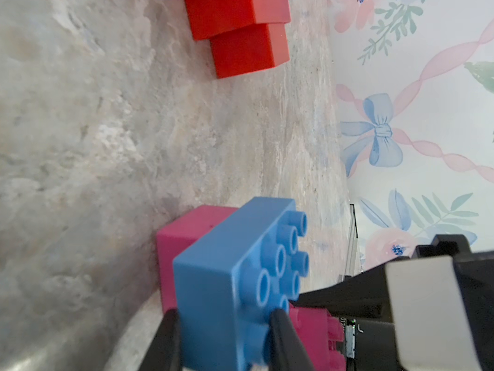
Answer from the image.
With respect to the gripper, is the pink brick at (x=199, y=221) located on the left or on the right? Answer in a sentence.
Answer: Measured against the claw, the pink brick at (x=199, y=221) lies left.
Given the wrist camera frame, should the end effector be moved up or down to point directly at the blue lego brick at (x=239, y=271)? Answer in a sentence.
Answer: Going by the hand-eye camera, the hand must shift toward the blue lego brick at (x=239, y=271) up.
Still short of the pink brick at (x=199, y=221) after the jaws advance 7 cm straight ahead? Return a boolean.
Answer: false
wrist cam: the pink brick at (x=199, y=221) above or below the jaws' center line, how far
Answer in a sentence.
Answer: Viewed through the wrist-mounted camera, the pink brick at (x=199, y=221) is displaced vertically from the gripper's boresight by 0.9 cm up.
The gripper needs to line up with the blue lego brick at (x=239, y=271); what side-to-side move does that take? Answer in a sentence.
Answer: The sideways correction needed to align the end effector with the blue lego brick at (x=239, y=271) is 0.4 cm right.
